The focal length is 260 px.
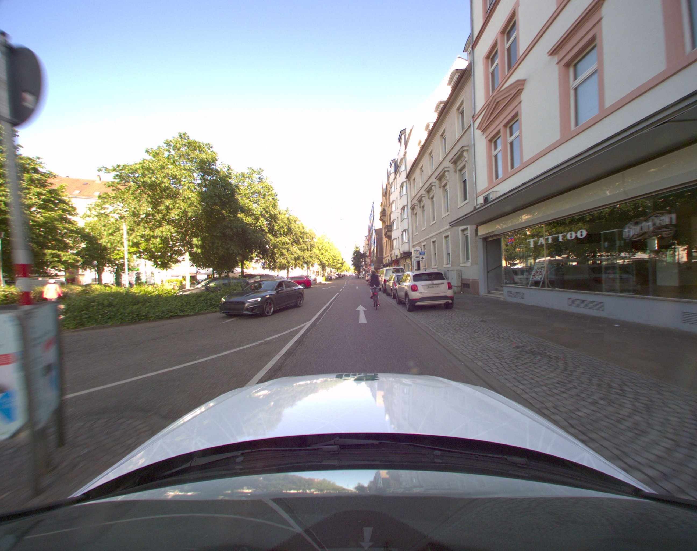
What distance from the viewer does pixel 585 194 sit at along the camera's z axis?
6.95 meters

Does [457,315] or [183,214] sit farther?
[183,214]

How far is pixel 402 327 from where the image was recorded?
7.25 m

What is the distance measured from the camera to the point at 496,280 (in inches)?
513

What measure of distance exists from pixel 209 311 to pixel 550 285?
44.4 feet

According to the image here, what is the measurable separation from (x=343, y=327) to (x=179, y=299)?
7849 millimetres

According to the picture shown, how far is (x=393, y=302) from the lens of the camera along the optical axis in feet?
44.3

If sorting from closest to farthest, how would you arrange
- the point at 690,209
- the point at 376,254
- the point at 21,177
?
the point at 21,177 → the point at 690,209 → the point at 376,254

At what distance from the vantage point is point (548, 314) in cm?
748

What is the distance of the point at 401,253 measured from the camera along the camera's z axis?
3051 cm

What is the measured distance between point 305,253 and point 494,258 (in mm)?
29332

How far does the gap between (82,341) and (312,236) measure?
34.0 metres

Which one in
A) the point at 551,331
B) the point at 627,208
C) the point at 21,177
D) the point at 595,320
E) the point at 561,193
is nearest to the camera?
the point at 21,177

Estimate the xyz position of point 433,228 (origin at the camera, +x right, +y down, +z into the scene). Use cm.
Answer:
(647, -365, 2097)

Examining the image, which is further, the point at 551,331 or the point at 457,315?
the point at 457,315

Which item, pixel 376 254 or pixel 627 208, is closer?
pixel 627 208

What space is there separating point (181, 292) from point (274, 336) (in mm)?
7914

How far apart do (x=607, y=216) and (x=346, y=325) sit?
46.1ft

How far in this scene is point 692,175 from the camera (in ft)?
15.8

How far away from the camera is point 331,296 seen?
1840 cm

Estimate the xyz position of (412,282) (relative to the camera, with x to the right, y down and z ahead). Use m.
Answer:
(2.31, 0.32, 10.13)

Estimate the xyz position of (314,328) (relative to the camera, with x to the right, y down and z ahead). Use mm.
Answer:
(-1100, 1526, 7394)

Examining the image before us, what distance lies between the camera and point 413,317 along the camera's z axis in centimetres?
897
